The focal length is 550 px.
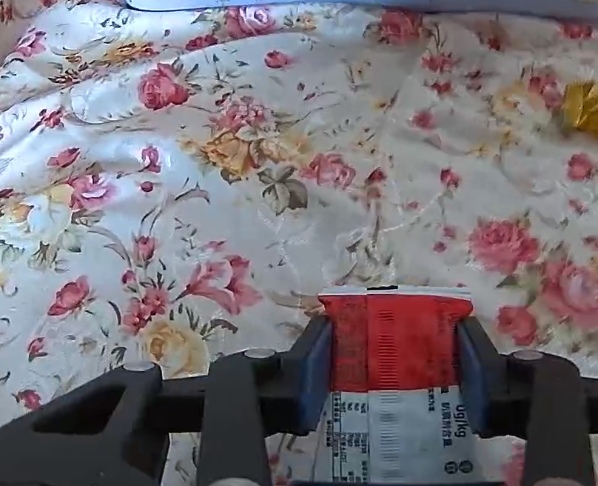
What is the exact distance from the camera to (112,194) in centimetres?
21.1

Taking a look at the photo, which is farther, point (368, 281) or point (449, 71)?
point (449, 71)

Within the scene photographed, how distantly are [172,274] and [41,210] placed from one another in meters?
0.067

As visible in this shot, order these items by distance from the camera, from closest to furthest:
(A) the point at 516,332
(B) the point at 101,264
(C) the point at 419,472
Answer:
(C) the point at 419,472 → (A) the point at 516,332 → (B) the point at 101,264

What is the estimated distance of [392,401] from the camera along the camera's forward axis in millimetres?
140

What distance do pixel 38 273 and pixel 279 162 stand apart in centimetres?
10.5

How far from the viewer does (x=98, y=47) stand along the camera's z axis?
270mm

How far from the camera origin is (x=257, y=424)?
0.259 ft

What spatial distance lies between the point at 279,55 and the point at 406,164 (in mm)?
92

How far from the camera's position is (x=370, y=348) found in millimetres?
148

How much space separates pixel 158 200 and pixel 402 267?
0.096m

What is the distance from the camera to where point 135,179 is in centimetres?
21.5

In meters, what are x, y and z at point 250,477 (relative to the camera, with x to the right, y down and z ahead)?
(-0.007, 0.030, 0.067)

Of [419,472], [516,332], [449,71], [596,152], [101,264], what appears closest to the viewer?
[419,472]

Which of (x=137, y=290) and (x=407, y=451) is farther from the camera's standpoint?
(x=137, y=290)

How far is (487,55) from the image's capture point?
0.260 metres

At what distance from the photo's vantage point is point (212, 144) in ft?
0.740

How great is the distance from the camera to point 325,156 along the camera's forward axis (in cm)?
22.3

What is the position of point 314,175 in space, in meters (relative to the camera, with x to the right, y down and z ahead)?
(0.006, -0.026, 0.217)

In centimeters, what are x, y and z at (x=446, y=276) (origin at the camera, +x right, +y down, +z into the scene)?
(5.2, 1.2, 19.0)

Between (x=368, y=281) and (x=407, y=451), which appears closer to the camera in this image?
(x=407, y=451)

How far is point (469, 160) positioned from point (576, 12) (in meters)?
0.135

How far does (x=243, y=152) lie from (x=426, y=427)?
134mm
